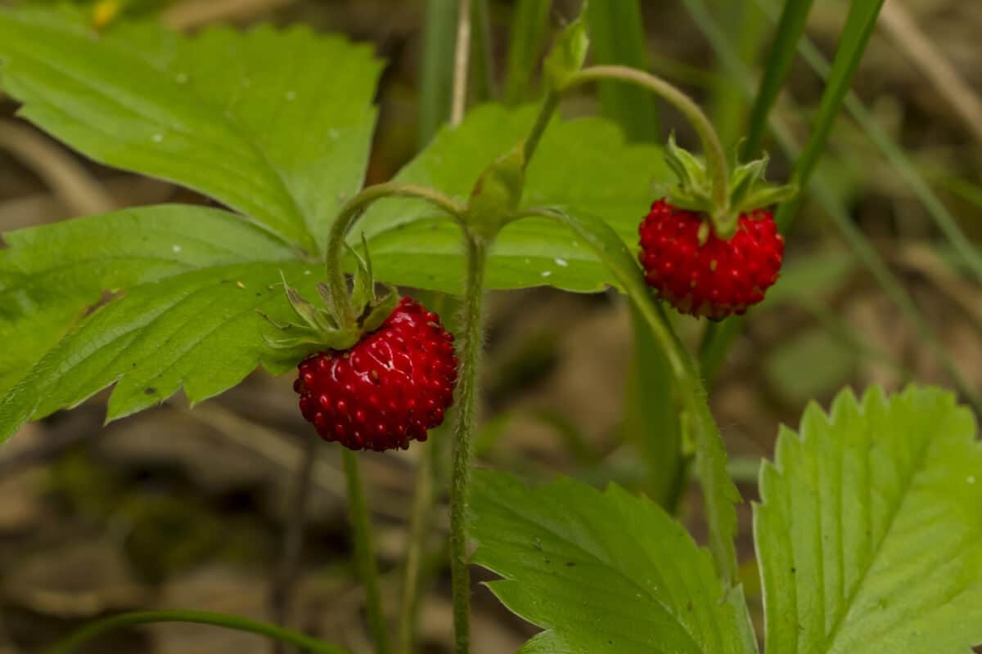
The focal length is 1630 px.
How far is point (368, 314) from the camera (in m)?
0.128
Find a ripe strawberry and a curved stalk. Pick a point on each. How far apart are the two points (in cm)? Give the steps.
Ripe strawberry: pixel (382, 383), depth ~ 12.3 cm
Curved stalk: pixel (683, 107), depth ~ 12.0 cm
Gap across the image ~ 3.0 cm
Depth gap = 12.3 - 12.0 = 0.3 cm
Straight-line distance = sqrt(gap across the image**2 + depth gap**2) = sqrt(3.0**2 + 0.3**2) = 3.0 cm
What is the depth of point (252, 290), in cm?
14.0
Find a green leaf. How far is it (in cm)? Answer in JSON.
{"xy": [521, 244], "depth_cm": 14.8}
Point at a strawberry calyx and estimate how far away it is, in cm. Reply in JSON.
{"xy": [736, 194], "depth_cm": 12.5}
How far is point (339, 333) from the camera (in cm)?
12.6
